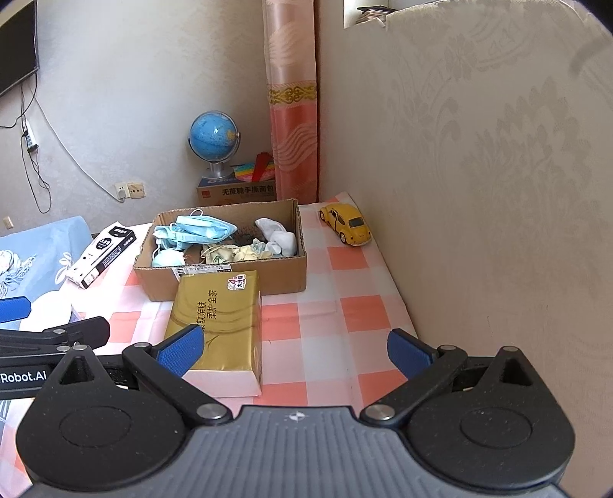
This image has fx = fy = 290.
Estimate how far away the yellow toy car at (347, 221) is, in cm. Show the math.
True size: about 5.2 cm
Endpoints: (336, 232), (359, 211)
Size in pixels = sqrt((359 - 336)^2 + (232 - 211)^2) = 31 px
Depth = focal length * true size / size in pixels = 290 * 5.2 / 31 = 48.6 cm
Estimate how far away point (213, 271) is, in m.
0.337
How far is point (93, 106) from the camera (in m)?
0.953
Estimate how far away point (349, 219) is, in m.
0.450
